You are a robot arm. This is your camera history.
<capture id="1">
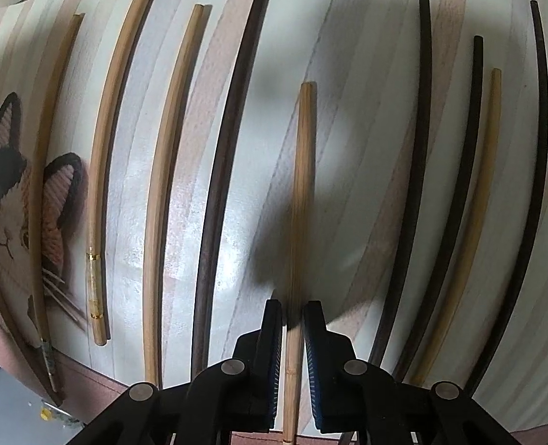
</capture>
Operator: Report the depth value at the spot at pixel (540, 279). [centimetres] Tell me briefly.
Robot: About 12.2 cm from the camera.
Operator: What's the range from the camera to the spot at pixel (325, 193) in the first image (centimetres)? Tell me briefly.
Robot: Roughly 12.6 cm from the viewpoint.
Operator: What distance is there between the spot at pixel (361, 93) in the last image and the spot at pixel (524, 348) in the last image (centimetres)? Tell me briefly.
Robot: Roughly 17.2 cm in a straight line.
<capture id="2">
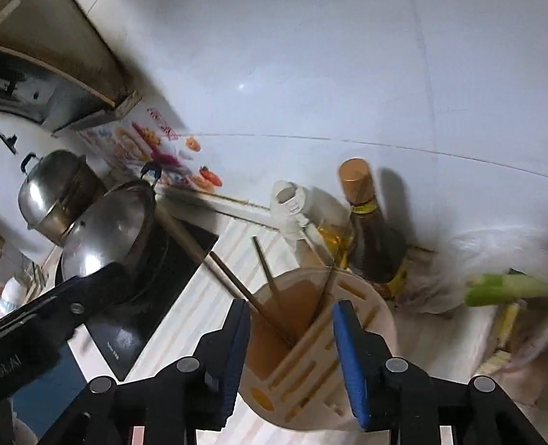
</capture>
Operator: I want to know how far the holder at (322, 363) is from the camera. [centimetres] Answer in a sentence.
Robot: The camera is 20.3 cm from the holder at (322, 363).
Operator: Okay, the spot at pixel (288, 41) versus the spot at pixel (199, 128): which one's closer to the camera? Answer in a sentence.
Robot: The spot at pixel (288, 41) sits closer.
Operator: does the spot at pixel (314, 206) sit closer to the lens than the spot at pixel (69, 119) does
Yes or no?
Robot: Yes.
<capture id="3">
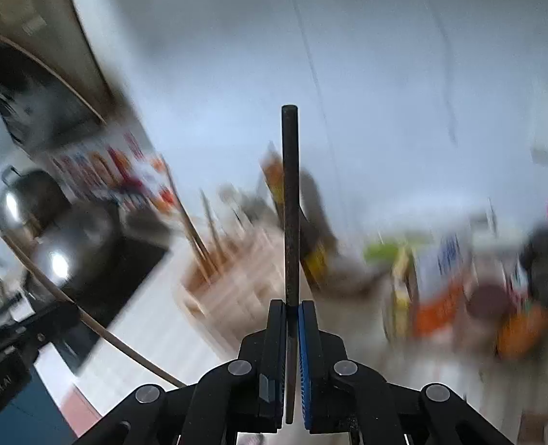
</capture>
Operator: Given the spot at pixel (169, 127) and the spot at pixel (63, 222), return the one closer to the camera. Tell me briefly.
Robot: The spot at pixel (169, 127), it seems.
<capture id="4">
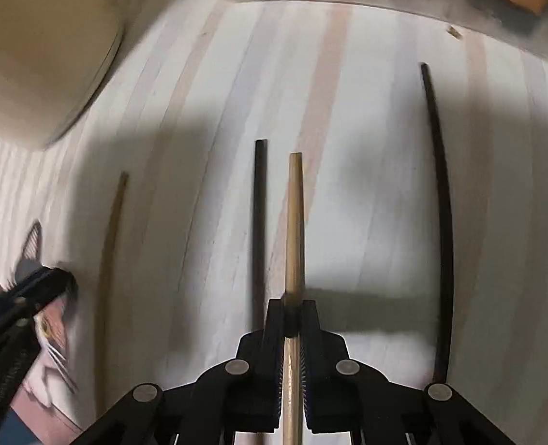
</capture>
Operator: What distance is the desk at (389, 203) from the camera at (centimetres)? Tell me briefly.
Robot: Somewhere near 12.1 cm.
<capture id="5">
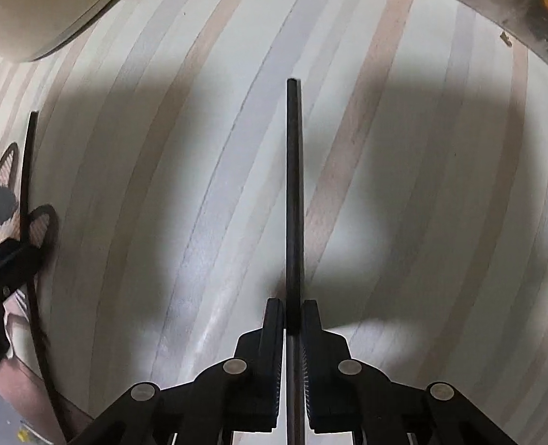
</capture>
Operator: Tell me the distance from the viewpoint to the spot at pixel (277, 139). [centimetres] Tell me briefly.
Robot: Roughly 10.6 cm from the viewpoint.
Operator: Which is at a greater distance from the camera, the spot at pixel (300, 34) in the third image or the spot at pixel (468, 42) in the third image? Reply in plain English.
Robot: The spot at pixel (300, 34) in the third image, I'd say.
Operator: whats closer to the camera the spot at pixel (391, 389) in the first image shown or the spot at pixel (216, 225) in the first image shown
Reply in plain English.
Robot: Should be the spot at pixel (391, 389) in the first image shown.
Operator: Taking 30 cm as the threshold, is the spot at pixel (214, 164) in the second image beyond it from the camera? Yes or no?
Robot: Yes.
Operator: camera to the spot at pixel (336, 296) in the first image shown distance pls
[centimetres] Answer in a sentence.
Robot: It's roughly 12.5 cm from the lens.
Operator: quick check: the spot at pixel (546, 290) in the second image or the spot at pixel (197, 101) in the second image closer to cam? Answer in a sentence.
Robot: That's the spot at pixel (546, 290) in the second image.
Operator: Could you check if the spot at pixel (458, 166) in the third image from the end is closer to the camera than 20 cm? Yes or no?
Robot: No.
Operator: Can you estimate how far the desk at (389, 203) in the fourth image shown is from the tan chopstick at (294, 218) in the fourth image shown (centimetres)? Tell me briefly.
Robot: approx 4.1 cm
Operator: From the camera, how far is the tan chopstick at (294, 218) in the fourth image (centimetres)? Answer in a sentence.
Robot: It's about 12.1 cm away.
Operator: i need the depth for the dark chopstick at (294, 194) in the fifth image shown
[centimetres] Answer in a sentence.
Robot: I'd estimate 10.6 cm.
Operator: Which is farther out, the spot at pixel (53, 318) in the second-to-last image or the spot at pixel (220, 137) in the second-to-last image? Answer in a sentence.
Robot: That would be the spot at pixel (53, 318) in the second-to-last image.
